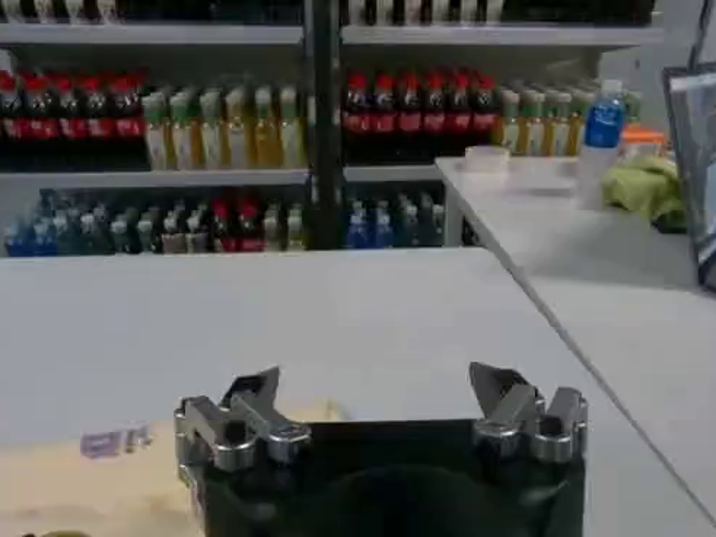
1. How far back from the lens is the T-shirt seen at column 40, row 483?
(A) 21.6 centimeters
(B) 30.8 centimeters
B
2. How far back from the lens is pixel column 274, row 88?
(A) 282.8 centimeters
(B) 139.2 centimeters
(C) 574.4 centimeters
B
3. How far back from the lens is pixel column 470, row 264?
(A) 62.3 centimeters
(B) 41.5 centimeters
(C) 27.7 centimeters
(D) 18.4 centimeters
A
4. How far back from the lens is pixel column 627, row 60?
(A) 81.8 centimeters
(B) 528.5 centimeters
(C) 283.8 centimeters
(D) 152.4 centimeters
D
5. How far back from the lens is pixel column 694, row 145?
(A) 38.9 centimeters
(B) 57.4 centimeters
B
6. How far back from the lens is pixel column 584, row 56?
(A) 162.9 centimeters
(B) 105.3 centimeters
A
